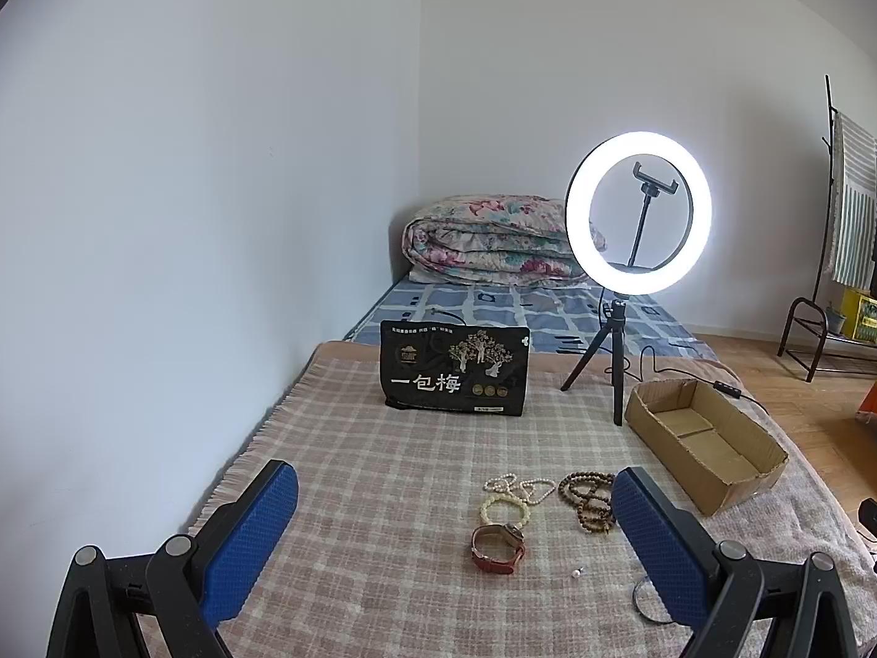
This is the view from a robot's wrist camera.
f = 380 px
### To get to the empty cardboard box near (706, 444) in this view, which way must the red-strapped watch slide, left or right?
right

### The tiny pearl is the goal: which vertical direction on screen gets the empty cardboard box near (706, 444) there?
down

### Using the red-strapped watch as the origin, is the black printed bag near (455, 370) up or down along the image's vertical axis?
up

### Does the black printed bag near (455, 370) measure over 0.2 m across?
no

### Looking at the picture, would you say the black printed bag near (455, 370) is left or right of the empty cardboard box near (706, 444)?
left

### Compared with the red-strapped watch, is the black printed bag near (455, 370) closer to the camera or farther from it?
farther

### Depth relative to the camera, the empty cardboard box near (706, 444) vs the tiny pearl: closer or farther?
farther

